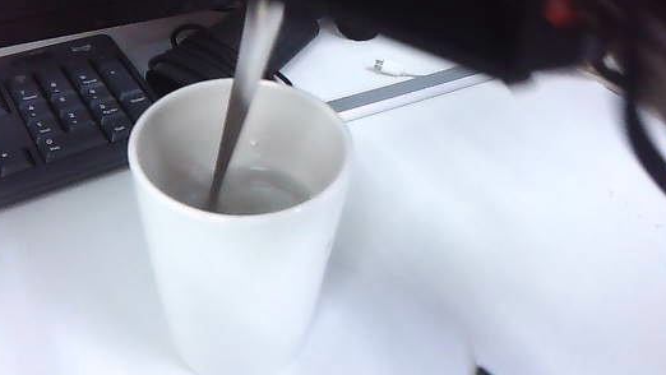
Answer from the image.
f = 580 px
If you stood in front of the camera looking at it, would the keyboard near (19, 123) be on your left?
no

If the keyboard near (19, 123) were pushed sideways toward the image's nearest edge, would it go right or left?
left

